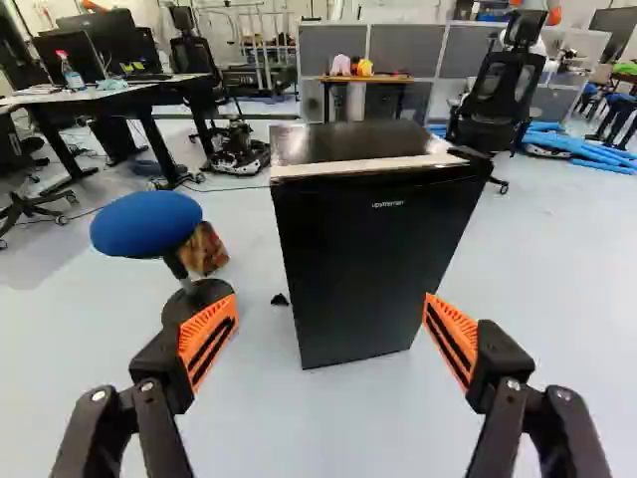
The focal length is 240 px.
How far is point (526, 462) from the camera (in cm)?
72.0
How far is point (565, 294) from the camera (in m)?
1.218
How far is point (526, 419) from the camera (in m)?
0.103
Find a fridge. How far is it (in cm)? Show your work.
Location: (363, 259)
Edges: (282, 249), (470, 217)
Span in the image = sqrt((470 - 282)^2 + (249 - 217)^2) = 191 px
Actual span: about 45.1 cm
Distance from the camera = focal length * actual span / span in the image = 240 * 45.1 / 191 = 56.7 cm
